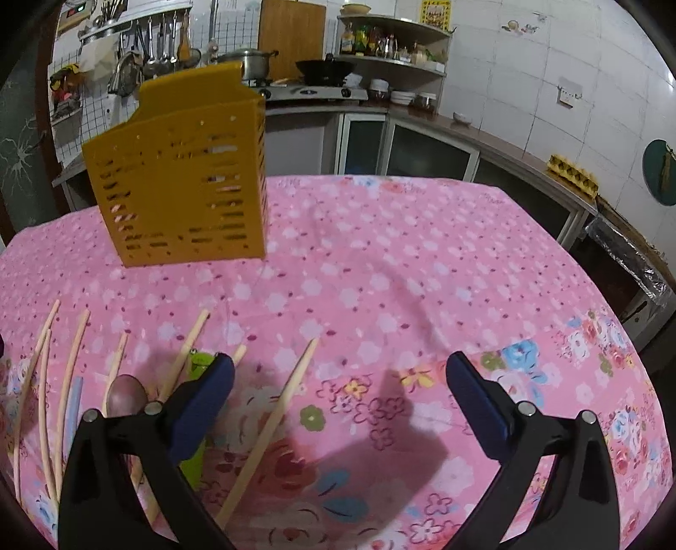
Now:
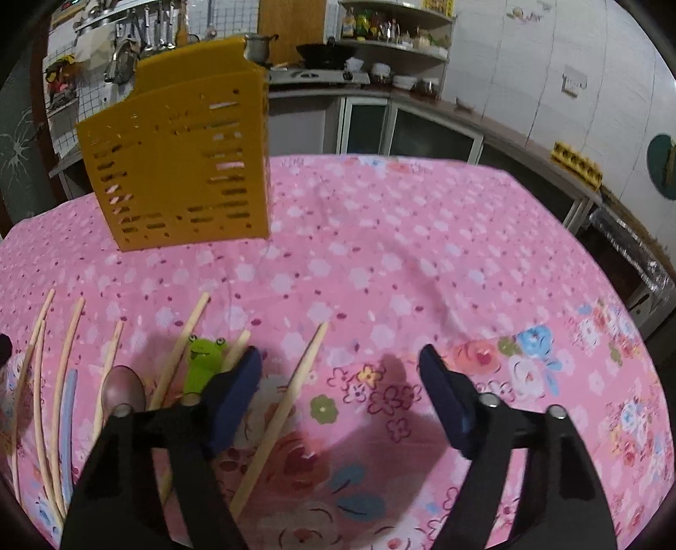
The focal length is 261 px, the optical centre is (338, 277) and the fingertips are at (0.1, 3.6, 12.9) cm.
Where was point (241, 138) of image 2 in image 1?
[238, 164]
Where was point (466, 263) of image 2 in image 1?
[454, 281]
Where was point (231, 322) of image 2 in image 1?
[229, 337]
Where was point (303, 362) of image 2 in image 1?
[294, 375]
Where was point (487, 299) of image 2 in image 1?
[473, 316]
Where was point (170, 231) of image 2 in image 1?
[172, 249]
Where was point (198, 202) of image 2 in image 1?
[198, 223]
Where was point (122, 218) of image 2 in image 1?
[126, 235]
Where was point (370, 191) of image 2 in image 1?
[363, 212]
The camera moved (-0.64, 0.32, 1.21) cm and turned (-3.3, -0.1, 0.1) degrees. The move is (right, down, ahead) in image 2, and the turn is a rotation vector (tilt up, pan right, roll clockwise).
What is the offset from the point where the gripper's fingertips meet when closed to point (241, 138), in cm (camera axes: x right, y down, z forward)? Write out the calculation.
Same point in image 1: (238, 164)
Lens distortion: too large to triangulate
Estimated depth ≈ 14.5 cm
Right of the camera ≈ -6.4 cm
Down from the camera ≈ -9.2 cm
Offset = (right, down, depth) - fingertips = (-6.4, -9.2, 14.5) - (0.1, 3.6, 12.9) = (-6.5, -12.8, 1.6) cm
Between the fingers? no
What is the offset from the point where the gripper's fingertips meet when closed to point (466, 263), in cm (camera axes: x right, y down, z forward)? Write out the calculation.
Same point in image 1: (454, 281)
Lens distortion: too large to triangulate
Estimated depth ≈ 20.4 cm
Right of the camera ≈ 11.0 cm
Down from the camera ≈ -1.2 cm
Offset = (right, down, depth) - fingertips = (11.0, -1.2, 20.4) - (0.1, 3.6, 12.9) = (10.9, -4.8, 7.5) cm
Between the fingers? no
